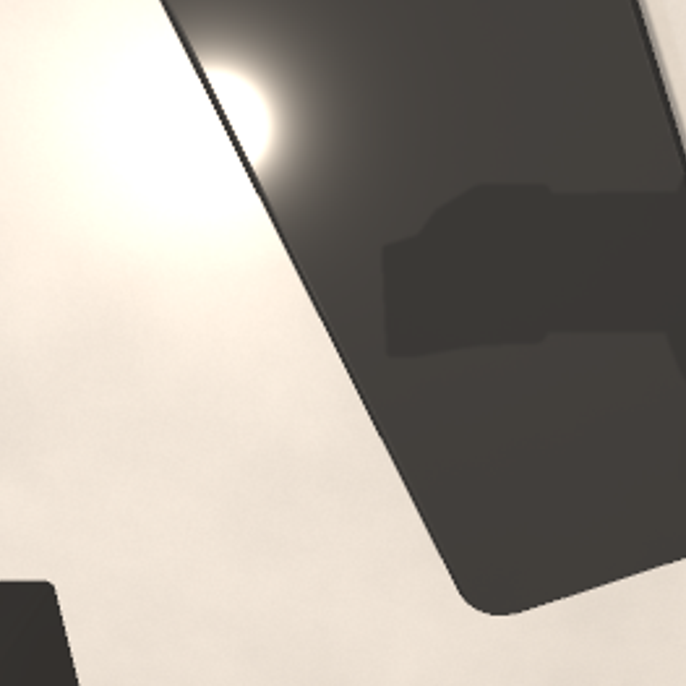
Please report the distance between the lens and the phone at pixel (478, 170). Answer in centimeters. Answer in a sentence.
The phone at pixel (478, 170) is at a depth of 15.9 cm.
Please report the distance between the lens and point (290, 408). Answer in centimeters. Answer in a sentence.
Point (290, 408) is at a depth of 18.9 cm.
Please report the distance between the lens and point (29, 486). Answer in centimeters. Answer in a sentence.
Point (29, 486) is at a depth of 20.4 cm.
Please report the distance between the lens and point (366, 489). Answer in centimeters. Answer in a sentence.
Point (366, 489) is at a depth of 19.4 cm.
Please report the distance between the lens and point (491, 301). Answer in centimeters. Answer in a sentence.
Point (491, 301) is at a depth of 16.7 cm.
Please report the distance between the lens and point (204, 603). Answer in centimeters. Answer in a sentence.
Point (204, 603) is at a depth of 21.0 cm.
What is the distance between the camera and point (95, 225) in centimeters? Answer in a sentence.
The estimated depth of point (95, 225) from the camera is 18.1 cm.
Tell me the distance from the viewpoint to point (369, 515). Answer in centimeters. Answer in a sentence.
In camera coordinates, point (369, 515) has a depth of 19.6 cm.
